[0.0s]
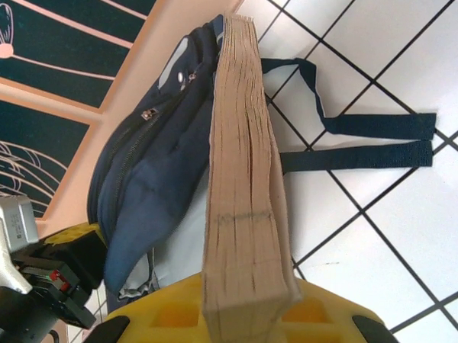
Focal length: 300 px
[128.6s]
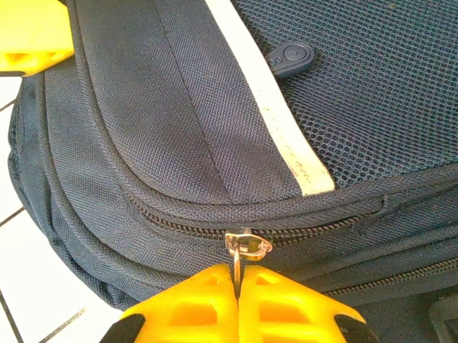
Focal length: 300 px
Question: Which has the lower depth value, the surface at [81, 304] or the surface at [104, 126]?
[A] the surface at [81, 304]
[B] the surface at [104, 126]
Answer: [B] the surface at [104, 126]

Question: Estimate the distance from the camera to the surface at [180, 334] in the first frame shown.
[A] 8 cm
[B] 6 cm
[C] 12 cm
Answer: [B] 6 cm

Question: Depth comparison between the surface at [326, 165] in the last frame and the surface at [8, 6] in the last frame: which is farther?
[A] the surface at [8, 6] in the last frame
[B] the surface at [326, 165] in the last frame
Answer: [A] the surface at [8, 6] in the last frame

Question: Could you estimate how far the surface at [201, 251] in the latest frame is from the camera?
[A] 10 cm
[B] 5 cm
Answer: [A] 10 cm

